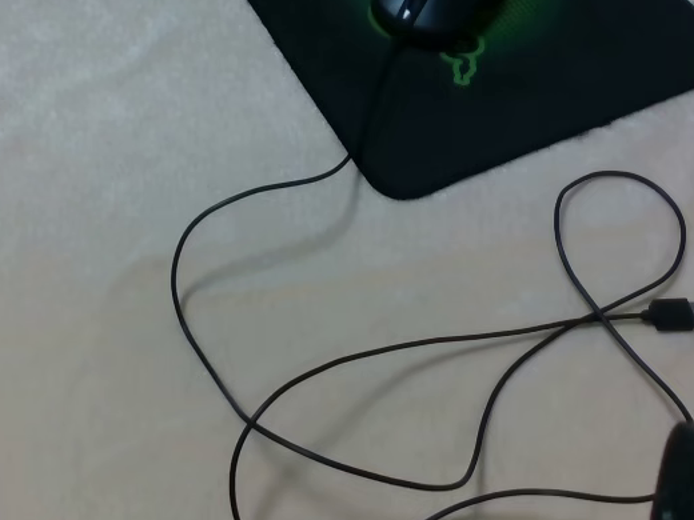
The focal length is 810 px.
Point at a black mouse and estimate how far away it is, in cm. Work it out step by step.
Pixel: (425, 6)
Edges: (373, 7), (478, 7)
Size in pixels = 478 − 373 = 105 px
Real size ≈ 6.0 cm
Distance from the camera = focal length × real size / size in pixels = 810 × 6.0 / 105 = 46.3 cm
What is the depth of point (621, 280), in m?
0.40
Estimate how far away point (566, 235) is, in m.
0.41
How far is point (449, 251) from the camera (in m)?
0.40
